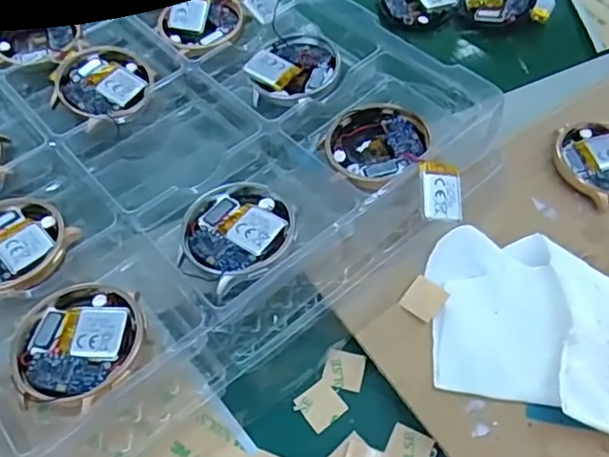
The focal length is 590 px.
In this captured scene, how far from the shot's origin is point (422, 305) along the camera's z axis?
9.31 inches

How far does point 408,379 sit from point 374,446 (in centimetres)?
2.7

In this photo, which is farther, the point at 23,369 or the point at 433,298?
the point at 433,298

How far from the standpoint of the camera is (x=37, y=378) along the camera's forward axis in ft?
0.648

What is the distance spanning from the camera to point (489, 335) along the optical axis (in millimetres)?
229

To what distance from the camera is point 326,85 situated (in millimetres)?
278

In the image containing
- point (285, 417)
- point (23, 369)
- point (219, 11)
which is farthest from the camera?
point (219, 11)

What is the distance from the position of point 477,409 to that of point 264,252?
0.097 metres

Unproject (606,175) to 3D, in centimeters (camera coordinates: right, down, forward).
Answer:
(13.8, -2.4, 27.2)

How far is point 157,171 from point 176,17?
99mm

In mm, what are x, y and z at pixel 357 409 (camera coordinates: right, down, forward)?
(20, 68, 225)

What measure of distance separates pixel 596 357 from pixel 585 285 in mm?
27

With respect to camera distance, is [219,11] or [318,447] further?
[219,11]

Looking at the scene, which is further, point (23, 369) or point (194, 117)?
point (194, 117)

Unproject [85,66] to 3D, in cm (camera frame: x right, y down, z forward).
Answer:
(-10.7, -7.9, 29.0)

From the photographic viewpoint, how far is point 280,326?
23.6 centimetres

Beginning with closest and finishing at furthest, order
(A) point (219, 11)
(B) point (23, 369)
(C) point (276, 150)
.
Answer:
(B) point (23, 369), (C) point (276, 150), (A) point (219, 11)

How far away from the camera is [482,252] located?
0.246 meters

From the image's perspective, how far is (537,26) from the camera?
0.366 metres

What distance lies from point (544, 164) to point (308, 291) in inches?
5.09

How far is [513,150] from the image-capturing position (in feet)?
0.939

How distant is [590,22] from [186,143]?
0.259m

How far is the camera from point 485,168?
25.2 centimetres
